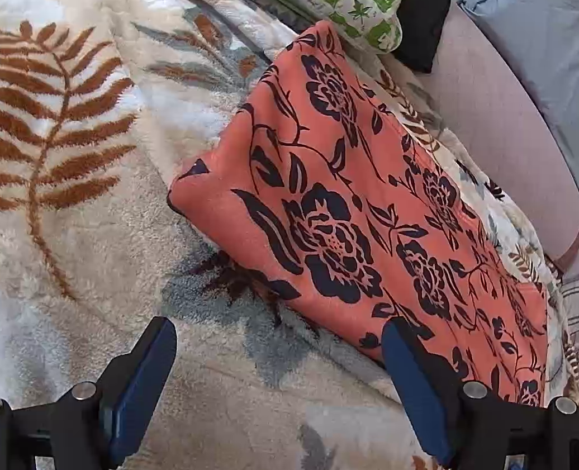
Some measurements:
Q: Depth to the orange floral garment located at 362,211, please. I need it in centimetres. Leave out the unit.
A: 22.0
Q: Please report the distance between the lens and point 308,233. I need it in centimetres. Leave out the unit.
A: 17.5
Q: I'd like the distance from the camera to the leaf-patterned blanket located at 27,211. I need it in centimetres. Leave out the unit.
A: 10.9
